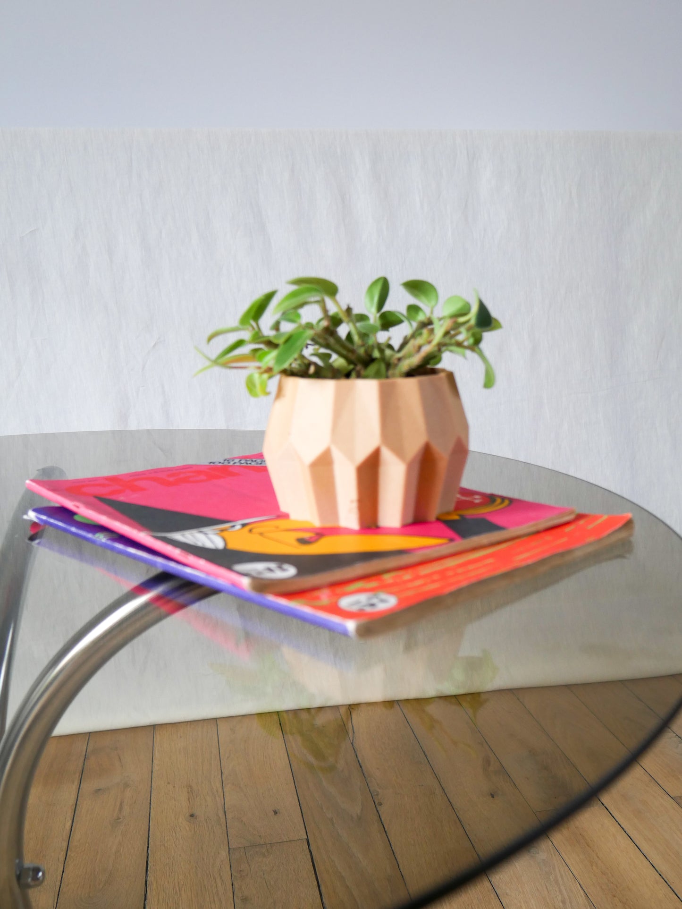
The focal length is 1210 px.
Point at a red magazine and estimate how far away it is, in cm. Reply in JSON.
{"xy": [267, 536], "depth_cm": 61.7}
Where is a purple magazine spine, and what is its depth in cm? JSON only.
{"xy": [172, 565], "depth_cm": 58.8}
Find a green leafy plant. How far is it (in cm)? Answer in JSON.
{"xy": [352, 335], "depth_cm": 68.5}
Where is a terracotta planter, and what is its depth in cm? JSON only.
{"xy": [367, 448], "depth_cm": 63.6}
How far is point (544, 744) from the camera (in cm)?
49.4
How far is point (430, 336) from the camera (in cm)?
66.9
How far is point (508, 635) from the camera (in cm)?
55.3
